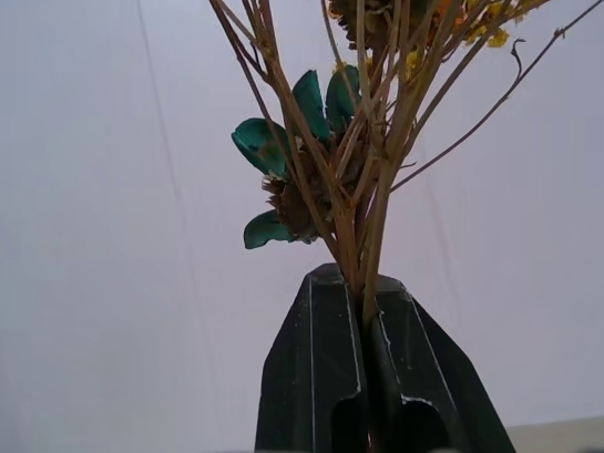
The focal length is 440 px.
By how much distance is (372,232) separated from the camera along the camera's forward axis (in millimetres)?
81

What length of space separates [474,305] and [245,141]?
21.35 inches

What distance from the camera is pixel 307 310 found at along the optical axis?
7.3cm

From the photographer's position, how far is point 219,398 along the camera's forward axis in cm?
66.6

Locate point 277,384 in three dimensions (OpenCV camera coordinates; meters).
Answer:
(-0.003, 0.023, 0.062)

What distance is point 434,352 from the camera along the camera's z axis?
0.07m

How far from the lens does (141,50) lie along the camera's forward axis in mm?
693

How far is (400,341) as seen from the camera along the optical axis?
0.07 metres

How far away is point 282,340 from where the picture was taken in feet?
0.23

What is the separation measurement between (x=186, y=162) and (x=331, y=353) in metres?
0.65

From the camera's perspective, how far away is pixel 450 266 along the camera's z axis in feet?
1.91

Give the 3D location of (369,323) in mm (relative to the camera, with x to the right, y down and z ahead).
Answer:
(11, 16, 72)

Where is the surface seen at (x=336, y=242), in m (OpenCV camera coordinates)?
(0.007, 0.003, 0.084)

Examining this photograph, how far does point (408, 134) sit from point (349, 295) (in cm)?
3.2

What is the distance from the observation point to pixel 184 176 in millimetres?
680

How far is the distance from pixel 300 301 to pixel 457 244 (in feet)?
1.78
